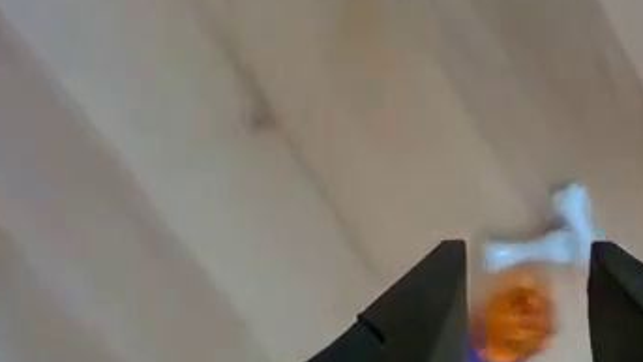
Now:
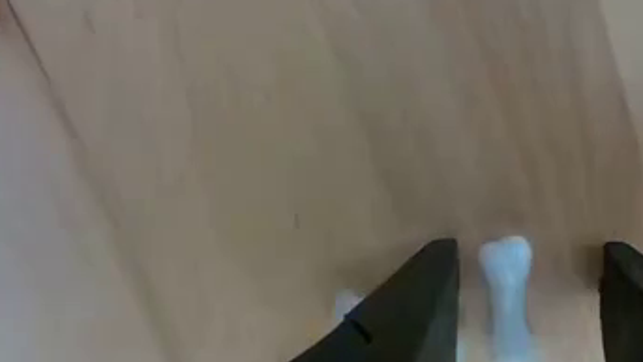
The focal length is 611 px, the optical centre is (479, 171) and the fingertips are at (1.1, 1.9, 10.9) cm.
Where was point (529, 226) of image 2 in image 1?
[590, 176]
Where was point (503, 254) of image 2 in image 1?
[570, 197]
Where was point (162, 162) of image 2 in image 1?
[368, 184]
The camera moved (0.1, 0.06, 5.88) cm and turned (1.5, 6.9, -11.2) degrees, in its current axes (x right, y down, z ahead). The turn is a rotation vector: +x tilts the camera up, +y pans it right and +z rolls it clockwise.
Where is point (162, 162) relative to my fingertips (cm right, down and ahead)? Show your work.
Match in image 1: (368, 184)
Lens distortion: small
With the camera's turn undone = (368, 184) rotated by (-1.5, -6.9, 11.2) degrees = (288, 171)
Disparity in x = 288 − 162 = 126 px
Pixels from centre = 288 − 479 = -191 px
Depth = (focal length × move right − pixels from centre × move ahead) / disparity = (611 × 0.1 − (-191) × 5.88) / 126 = (61.1 − (-1123.08)) / 126 = 1184.18 / 126 = 9.4 cm
Right of the camera = (x − centre x) × depth / focal length = (162 − 479) × 9.4 / 611 = -4.9 cm
Down from the camera = (y − centre y) × depth / focal length = (162 − 171) × 9.4 / 611 = -0.1 cm
Offset = (right, down, depth) − fingertips = (-4.9, -0.1, 9.4) − (1.1, 1.9, 10.9) = (-6.0, -2.0, -1.5) cm
Would the fingertips close on that exact spot? no
